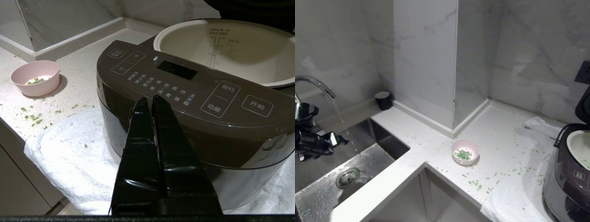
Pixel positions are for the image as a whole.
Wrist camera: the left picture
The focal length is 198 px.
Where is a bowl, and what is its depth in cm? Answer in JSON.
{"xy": [38, 86], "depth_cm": 47.3}
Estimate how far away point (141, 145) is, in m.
0.096
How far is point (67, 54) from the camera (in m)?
0.661
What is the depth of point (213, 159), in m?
0.170
